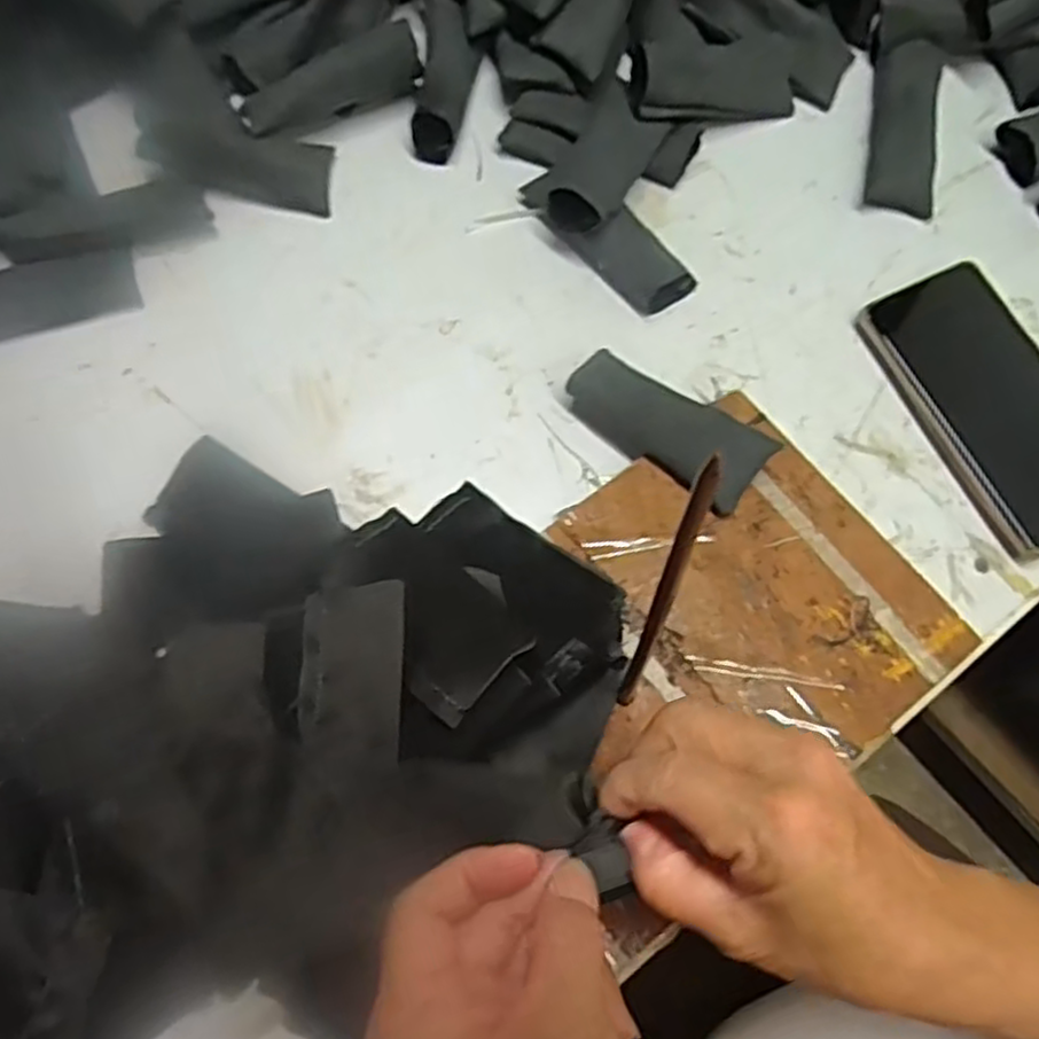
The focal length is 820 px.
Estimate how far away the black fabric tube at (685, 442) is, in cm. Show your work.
Edges: (577, 367), (752, 480)
True size: about 10.4 cm
Apparent size = sqrt((752 - 577)^2 + (480 - 367)^2) = 208 px
Depth = focal length * true size / apparent size = 820 * 10.4 / 208 = 41.0 cm
